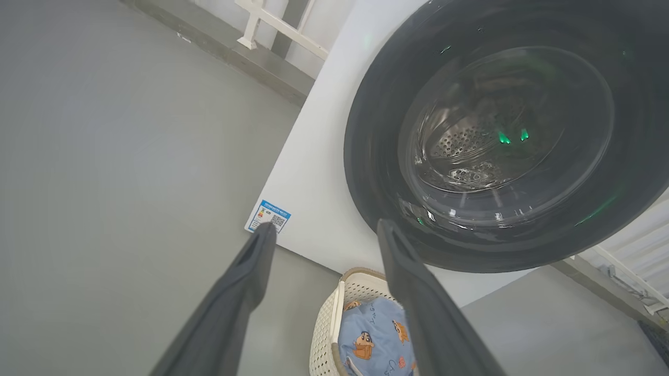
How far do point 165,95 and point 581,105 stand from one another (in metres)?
0.890

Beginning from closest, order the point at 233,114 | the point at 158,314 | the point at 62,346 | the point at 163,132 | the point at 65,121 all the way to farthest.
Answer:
the point at 62,346 < the point at 158,314 < the point at 65,121 < the point at 163,132 < the point at 233,114

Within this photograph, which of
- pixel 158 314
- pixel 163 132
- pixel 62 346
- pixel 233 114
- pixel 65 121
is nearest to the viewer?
pixel 62 346

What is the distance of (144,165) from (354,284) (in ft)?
1.670

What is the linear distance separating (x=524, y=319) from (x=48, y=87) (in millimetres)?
1557

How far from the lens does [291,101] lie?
37.86 inches

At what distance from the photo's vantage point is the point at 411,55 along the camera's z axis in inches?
11.58

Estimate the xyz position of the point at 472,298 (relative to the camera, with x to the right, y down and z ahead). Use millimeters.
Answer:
(325, 277, 605)

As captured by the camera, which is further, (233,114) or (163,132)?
(233,114)

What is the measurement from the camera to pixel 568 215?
1.336 feet

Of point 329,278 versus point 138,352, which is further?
point 329,278

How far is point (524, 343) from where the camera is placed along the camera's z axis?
2.739 ft

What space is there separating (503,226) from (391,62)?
354 mm

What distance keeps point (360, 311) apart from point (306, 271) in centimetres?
16.4

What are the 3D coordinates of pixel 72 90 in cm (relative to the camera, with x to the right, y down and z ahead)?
(-59.7, -20.9, 56.3)

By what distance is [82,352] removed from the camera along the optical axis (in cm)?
32.3

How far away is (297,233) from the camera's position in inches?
21.41

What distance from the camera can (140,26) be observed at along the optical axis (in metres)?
0.831

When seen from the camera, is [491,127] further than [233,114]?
No

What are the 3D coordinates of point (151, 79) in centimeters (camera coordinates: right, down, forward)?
(-51.4, -28.9, 71.5)

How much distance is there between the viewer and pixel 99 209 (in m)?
0.446

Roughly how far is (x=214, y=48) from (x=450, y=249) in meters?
0.967

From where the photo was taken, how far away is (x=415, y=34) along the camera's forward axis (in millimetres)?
278
